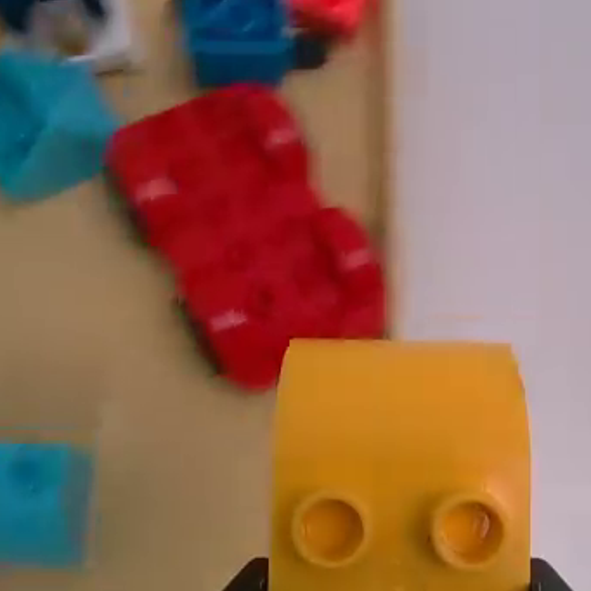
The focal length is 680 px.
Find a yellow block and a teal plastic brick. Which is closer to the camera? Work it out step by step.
Yellow block: pixel (401, 489), depth ≈ 8.5 cm
Teal plastic brick: pixel (38, 120), depth ≈ 20.2 cm
Compare the depths: 8.5 < 20.2
Closer to the camera: yellow block
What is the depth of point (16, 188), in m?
0.213
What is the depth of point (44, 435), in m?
0.205
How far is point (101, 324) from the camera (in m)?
0.216
